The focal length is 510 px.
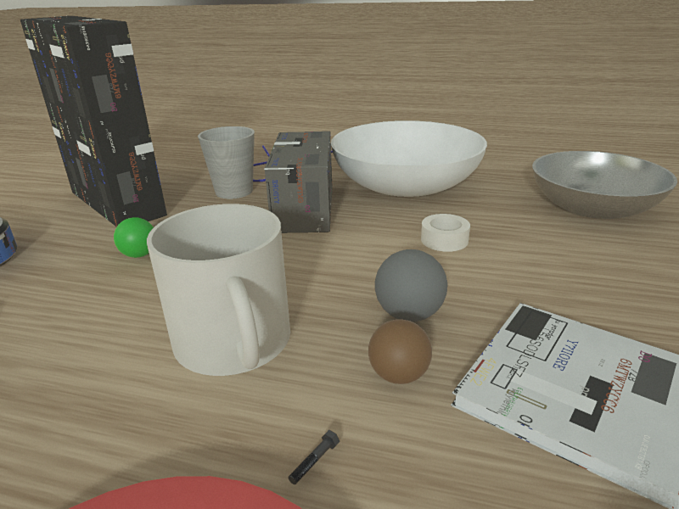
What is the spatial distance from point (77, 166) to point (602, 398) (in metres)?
0.589

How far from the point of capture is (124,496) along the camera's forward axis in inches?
9.99

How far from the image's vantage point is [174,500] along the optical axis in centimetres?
25.4

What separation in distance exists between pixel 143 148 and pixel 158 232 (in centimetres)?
23.3

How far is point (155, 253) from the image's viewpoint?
1.067 feet

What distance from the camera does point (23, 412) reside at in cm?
33.2

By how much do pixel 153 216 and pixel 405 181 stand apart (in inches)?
11.47

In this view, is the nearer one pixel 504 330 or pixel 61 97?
pixel 504 330

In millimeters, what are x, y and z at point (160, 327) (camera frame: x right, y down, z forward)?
(-144, 58, 409)

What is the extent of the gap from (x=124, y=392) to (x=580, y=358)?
311 millimetres

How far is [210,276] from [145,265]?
0.690 feet

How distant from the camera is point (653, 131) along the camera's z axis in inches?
33.26

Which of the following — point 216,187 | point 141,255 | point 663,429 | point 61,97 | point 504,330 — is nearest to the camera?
point 663,429

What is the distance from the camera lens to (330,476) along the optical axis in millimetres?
284

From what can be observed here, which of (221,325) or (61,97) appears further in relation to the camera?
(61,97)

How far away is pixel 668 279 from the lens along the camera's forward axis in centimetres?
45.0

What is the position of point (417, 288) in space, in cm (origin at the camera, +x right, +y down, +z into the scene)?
(5.7, 2.5, 37.2)

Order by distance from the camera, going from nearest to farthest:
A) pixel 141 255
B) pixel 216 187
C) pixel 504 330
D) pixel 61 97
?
1. pixel 504 330
2. pixel 141 255
3. pixel 61 97
4. pixel 216 187

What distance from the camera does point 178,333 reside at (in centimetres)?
35.0

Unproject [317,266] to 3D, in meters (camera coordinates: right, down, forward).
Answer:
(-0.021, 0.012, 0.486)

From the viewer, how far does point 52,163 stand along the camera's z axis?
782mm

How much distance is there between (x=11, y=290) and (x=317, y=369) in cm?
30.5
